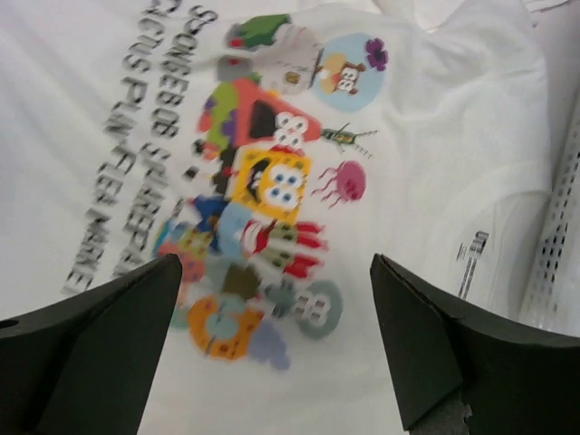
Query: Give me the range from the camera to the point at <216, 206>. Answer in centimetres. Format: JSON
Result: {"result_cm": 32.0}
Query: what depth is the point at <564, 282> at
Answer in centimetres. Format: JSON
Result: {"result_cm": 26.1}
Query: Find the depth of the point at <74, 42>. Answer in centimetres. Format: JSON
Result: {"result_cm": 31.2}
